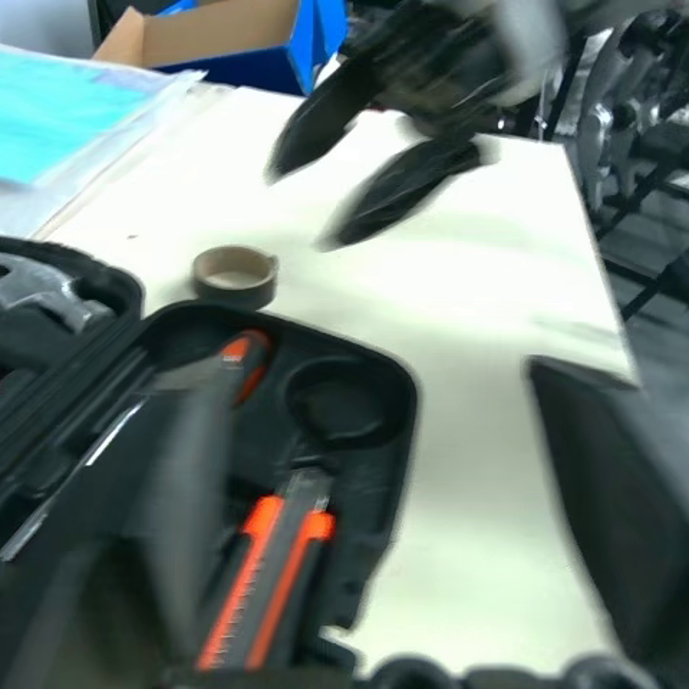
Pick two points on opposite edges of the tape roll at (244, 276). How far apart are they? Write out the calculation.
Physical span ~ 5.2 cm
Edges: (193, 264), (276, 285)
Span in pixels = sqrt((276 - 193)**2 + (285 - 264)**2) = 86 px
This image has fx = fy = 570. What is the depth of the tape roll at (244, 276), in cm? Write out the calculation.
Depth = focal length * physical span / span in pixels = 570 * 5.2 / 86 = 34.5 cm
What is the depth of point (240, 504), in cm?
21.5
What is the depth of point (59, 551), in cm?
6.6
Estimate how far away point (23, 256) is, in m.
0.291
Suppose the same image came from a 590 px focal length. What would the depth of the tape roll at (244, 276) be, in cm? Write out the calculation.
Depth = focal length * physical span / span in pixels = 590 * 5.2 / 86 = 35.7 cm
